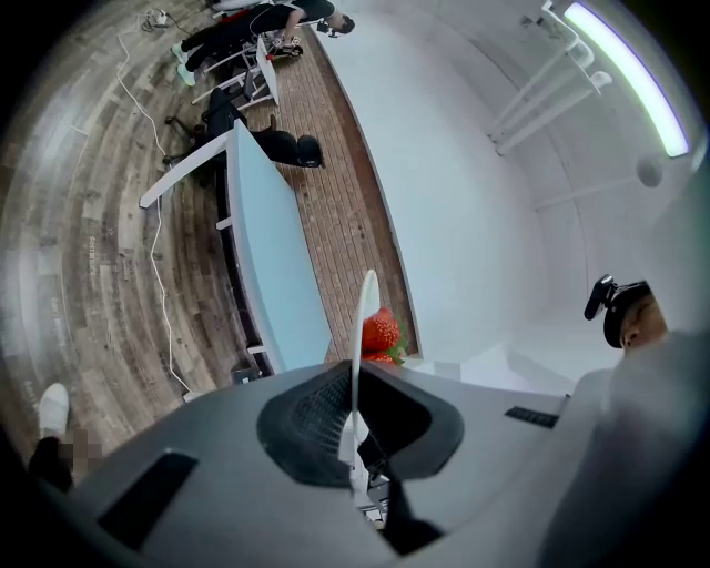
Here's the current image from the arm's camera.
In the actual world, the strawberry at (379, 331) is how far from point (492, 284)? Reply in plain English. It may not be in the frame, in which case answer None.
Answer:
roughly 1.557 m
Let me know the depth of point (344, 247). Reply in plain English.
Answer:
The depth is 1.250 m.
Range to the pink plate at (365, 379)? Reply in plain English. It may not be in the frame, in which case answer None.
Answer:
None
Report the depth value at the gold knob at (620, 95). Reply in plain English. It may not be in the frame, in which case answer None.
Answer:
None
